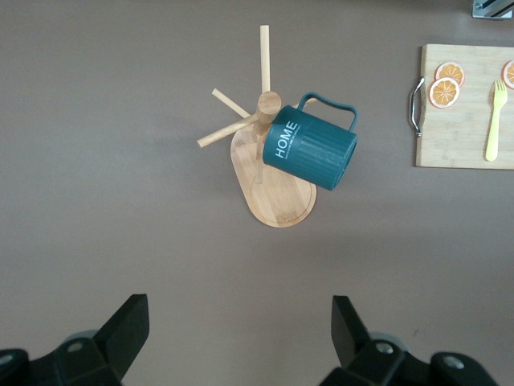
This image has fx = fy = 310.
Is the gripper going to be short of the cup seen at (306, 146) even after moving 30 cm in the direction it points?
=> no
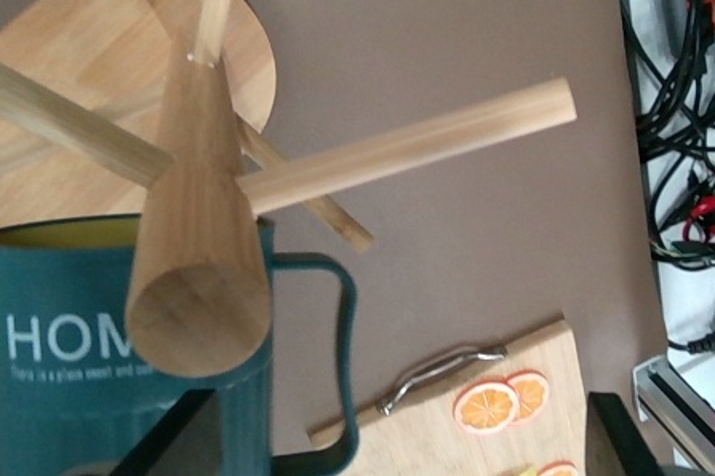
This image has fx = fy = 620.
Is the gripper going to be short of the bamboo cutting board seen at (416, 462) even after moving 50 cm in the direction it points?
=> no
